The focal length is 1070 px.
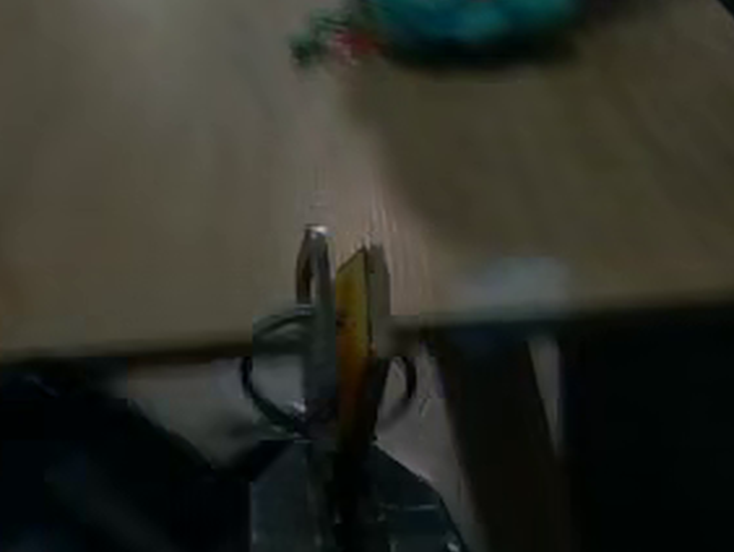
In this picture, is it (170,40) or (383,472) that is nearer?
(383,472)

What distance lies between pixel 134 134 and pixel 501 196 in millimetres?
159

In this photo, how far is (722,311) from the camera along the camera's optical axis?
308 millimetres

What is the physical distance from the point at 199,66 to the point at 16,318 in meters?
0.188

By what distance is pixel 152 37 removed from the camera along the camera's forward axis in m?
0.525

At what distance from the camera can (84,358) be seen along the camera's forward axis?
315mm

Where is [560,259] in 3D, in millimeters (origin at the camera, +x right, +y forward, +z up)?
(57, 326, 5)

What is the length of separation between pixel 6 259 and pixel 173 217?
0.060 meters

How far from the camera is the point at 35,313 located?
334 mm

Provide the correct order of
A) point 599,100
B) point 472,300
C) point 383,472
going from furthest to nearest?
point 599,100 → point 472,300 → point 383,472

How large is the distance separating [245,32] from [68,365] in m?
0.244

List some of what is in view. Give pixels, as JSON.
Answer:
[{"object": "keys", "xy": [331, 318]}]

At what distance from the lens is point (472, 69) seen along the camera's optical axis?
1.461ft

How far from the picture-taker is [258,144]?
41.2 centimetres

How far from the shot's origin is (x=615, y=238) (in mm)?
333

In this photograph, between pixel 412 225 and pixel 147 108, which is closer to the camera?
pixel 412 225

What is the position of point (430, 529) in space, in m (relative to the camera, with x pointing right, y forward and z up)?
(0.005, 0.086, -0.020)

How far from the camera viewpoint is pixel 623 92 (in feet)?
1.356
